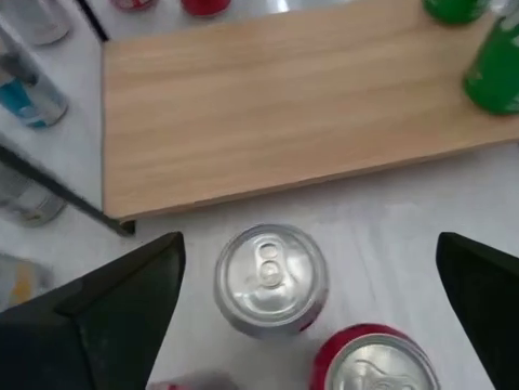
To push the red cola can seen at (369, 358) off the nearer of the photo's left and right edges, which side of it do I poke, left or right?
left

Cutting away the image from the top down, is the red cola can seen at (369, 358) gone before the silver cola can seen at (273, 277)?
no

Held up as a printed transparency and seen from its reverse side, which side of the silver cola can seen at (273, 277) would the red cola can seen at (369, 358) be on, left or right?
left

